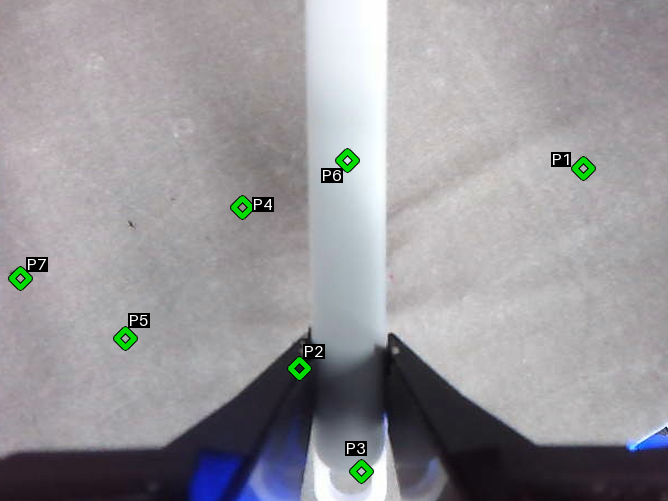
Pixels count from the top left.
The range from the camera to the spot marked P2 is 10.9 centimeters.
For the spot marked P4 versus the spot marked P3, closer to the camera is the spot marked P3.
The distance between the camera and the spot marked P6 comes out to 10.9 centimeters.
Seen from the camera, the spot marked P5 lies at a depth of 29.2 centimeters.
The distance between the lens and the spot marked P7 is 30.1 centimeters.
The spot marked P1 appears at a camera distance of 30.4 centimeters.
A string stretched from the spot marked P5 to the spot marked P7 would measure 7.4 centimeters.
